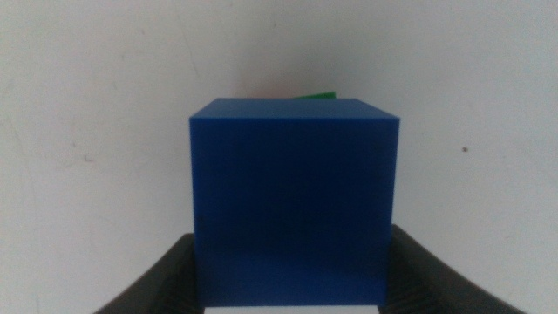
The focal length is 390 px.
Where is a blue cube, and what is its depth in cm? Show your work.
Pixel: (293, 156)
Edge pixels: (194, 203), (392, 200)
Size in the image = sqrt((392 - 194)^2 + (203 - 200)^2) = 198 px
True size ≈ 5.2 cm
Depth = focal length * true size / size in the image = 390 * 5.2 / 198 = 10.2 cm
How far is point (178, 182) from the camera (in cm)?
26.1
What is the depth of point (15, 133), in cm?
25.6
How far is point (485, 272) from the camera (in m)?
0.268
